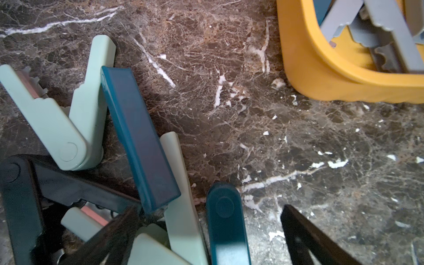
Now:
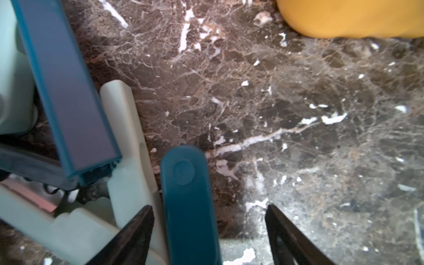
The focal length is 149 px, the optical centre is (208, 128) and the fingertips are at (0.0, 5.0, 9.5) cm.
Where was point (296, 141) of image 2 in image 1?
[308, 181]
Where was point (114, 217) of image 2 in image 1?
[169, 243]
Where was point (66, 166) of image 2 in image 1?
[149, 204]
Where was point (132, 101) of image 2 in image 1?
[179, 146]
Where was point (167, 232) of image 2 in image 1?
[211, 255]
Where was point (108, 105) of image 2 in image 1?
[166, 151]
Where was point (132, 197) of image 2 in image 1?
[184, 226]
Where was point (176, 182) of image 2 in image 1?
[219, 215]
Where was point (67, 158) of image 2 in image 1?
[150, 197]
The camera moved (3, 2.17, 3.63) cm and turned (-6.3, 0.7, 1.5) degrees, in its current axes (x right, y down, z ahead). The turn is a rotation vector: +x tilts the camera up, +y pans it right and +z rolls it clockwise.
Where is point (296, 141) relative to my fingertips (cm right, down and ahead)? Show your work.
In image 1: (308, 181)
Lens distortion: small, but non-square pixels can throw off triangulation
Depth by eye ≈ 12.4 cm
Right of the camera = (x − centre x) × depth ÷ focal length = (296 − 208) × 12.4 ÷ 149 = 7.3 cm
Down from the camera = (y − centre y) × depth ÷ focal length = (141 − 128) × 12.4 ÷ 149 = 1.1 cm
From the fingertips = (right, down, depth) − fingertips = (7.3, 1.1, 12.4) − (0.0, 5.0, 9.5) = (7.3, -3.9, 2.9) cm
Between the fingers? no
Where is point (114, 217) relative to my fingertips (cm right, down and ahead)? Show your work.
In image 1: (169, 243)
Lens distortion: small
Corrected for the turn = (169, 243) rotated by (6.3, -0.7, -1.5) degrees = (173, 220)
Shift in x = 173 − 114 = 59 px
Pixels from centre = 173 − 208 = -35 px
Depth = (focal length × move right − pixels from centre × move ahead) ÷ shift = (149 × 3 − (-35) × 3.63) ÷ 59 = (447 − (-127.05)) ÷ 59 = 574.05 ÷ 59 = 9.7 cm
Right of the camera ≈ -6.1 cm
Down from the camera ≈ 5.5 cm
From the fingertips = (right, down, depth) − fingertips = (-6.1, 5.5, 9.7) − (0.0, 5.0, 9.5) = (-6.1, 0.5, 0.2) cm
Between the fingers? no
